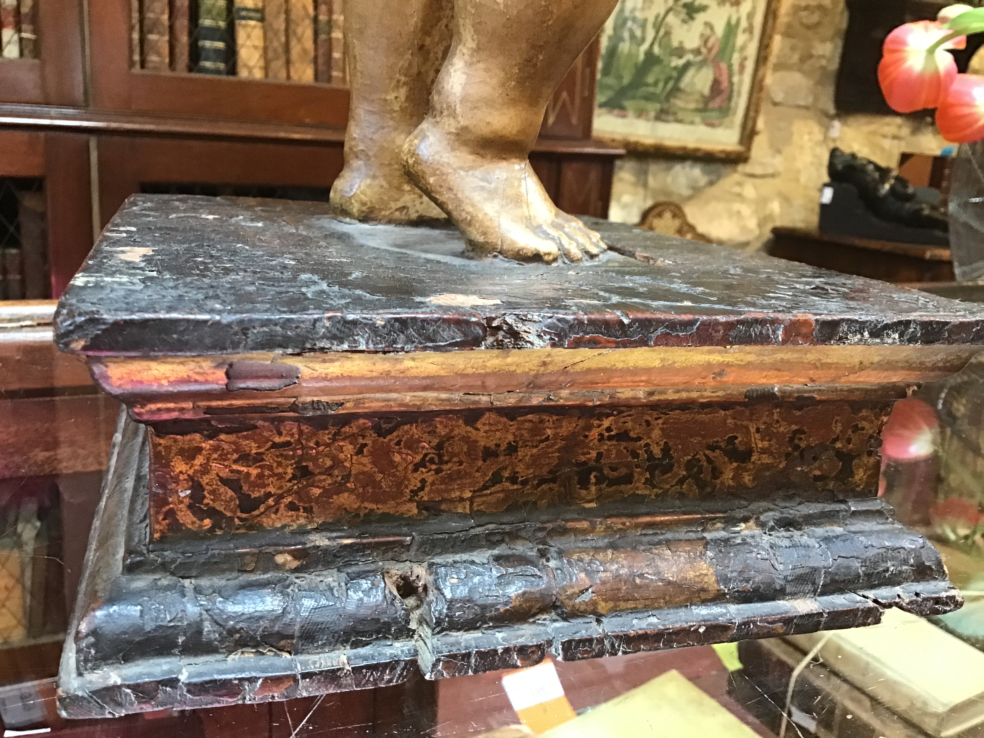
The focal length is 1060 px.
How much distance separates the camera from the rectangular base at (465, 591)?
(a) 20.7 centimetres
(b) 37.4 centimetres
b
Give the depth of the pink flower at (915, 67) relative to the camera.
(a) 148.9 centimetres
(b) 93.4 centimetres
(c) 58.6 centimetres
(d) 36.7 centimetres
c
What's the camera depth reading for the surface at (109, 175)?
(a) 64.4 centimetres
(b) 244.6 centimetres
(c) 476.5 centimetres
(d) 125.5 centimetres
a
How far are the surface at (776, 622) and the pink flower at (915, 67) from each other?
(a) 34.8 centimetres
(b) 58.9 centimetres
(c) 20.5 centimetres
a
